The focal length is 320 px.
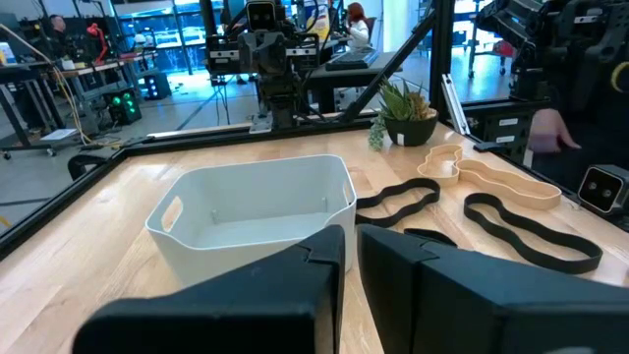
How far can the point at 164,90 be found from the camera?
4.386m

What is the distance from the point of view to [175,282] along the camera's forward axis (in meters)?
0.329

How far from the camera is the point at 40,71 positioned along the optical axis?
3.380 metres

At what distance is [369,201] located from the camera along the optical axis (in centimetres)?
42.5

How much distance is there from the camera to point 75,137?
372.5cm

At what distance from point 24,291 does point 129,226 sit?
0.419 feet

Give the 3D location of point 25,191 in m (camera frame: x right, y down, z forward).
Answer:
(-2.511, 0.093, 2.708)

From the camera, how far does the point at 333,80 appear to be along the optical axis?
1164 mm

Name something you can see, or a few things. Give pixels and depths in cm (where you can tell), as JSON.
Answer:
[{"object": "tan band", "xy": [492, 181]}, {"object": "bin", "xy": [257, 218], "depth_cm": 41.9}]

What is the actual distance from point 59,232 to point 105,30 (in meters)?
4.446

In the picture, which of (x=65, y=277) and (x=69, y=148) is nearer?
(x=65, y=277)

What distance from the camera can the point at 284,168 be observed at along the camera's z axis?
0.397m

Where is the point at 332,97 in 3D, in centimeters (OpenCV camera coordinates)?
(6.4, -33.9, 130.7)

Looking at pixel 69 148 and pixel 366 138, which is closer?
pixel 366 138

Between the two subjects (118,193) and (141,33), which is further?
(141,33)

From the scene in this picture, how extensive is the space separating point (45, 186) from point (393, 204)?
3.402 meters

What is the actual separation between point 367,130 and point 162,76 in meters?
4.410

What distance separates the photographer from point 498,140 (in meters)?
0.771
